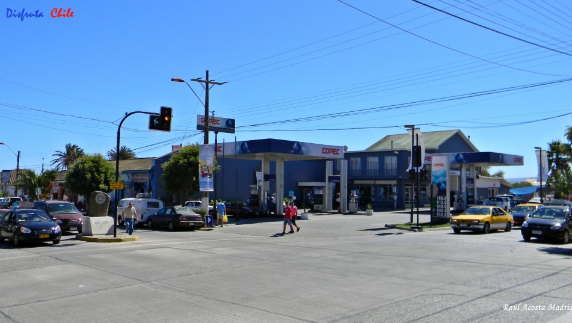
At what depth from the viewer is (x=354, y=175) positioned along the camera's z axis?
58744 millimetres

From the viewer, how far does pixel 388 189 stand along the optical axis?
182 ft

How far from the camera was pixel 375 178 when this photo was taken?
185 ft

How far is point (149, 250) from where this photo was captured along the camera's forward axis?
17395 mm

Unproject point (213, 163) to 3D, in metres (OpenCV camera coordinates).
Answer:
(-4.64, 0.16, 30.66)

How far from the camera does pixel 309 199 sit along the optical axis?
5152 centimetres

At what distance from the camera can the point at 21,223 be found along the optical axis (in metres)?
19.5

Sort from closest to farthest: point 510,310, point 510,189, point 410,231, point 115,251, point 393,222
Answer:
point 510,310
point 115,251
point 410,231
point 393,222
point 510,189

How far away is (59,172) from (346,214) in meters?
45.4

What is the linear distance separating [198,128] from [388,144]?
131ft

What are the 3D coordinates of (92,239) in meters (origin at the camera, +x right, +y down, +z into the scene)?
(-8.54, 3.46, 21.18)

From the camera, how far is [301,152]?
3783cm

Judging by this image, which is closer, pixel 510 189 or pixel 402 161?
pixel 402 161

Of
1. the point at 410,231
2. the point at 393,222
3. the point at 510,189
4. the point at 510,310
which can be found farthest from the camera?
the point at 510,189

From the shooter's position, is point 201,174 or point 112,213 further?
point 112,213

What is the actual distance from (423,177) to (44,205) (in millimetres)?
21601

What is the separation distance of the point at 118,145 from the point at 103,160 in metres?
23.9

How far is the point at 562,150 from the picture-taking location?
15589 mm

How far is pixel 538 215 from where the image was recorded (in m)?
20.5

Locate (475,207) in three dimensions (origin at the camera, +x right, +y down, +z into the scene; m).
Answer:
(10.50, 2.57, 26.22)

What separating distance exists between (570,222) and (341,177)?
2793cm

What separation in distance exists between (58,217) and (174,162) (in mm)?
13705
